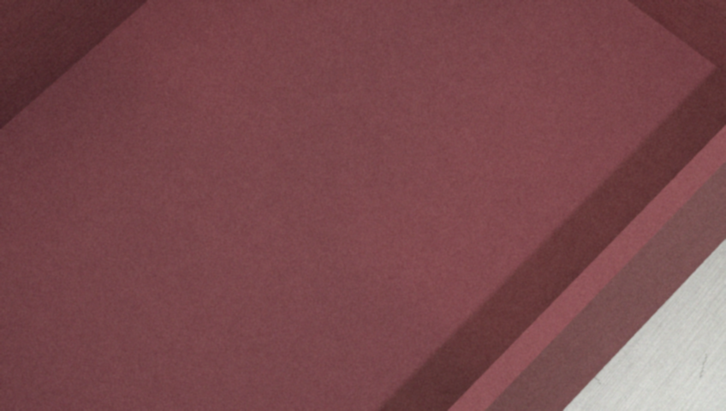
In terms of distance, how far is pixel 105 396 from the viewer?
0.601 metres

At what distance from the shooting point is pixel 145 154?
2.082 feet

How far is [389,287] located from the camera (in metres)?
0.616

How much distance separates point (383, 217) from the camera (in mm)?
626

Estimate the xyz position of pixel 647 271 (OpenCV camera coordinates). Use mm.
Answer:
(72, 17, 574)

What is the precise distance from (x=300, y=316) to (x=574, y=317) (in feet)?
0.321

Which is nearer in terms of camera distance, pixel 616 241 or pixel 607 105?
pixel 616 241

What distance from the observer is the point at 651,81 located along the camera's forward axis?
2.124 feet

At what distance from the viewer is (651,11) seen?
0.655 m

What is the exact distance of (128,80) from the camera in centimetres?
64.6

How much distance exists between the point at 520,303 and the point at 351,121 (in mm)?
73

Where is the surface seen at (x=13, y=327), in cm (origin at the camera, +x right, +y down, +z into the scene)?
(-9.5, 3.3, 61.0)

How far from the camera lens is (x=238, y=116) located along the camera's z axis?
641 millimetres

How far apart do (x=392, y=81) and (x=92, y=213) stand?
0.094 m

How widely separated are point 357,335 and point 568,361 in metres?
0.067

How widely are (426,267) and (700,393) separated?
82 millimetres

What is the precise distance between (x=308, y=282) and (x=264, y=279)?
0.012m

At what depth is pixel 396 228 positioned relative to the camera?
0.625 meters

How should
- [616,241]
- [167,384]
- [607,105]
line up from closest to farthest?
[616,241] < [167,384] < [607,105]

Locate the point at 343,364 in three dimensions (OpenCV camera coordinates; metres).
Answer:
(-0.005, 0.043, 0.606)

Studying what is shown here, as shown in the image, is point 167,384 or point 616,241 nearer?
point 616,241

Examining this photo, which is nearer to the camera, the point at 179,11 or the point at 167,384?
the point at 167,384

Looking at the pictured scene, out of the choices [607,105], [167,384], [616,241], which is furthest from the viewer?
[607,105]
